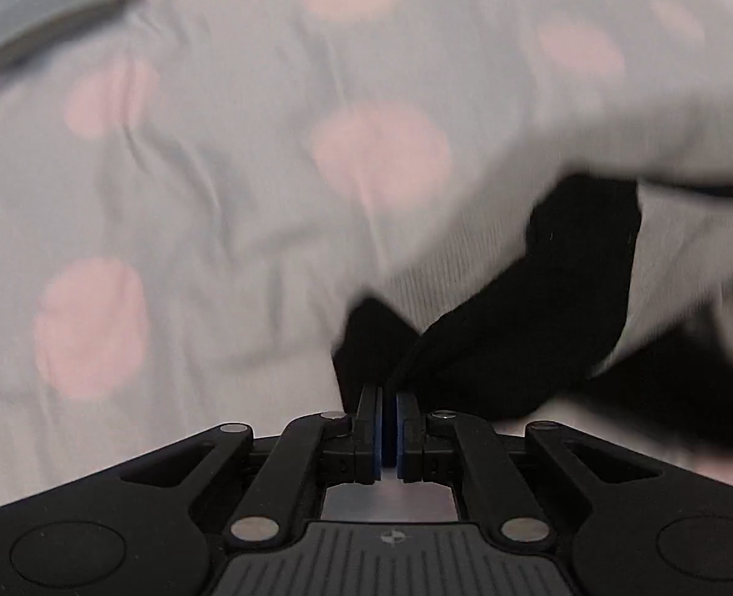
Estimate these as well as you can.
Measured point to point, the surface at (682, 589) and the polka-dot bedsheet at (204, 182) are 9.4 inches apart.
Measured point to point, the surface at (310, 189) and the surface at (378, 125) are 2.2 inches apart.
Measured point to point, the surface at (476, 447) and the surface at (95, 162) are 9.7 inches apart.
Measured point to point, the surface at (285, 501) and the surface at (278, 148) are 7.7 inches apart.
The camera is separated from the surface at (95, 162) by 8.7 inches.
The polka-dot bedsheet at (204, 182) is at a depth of 8.6 inches.
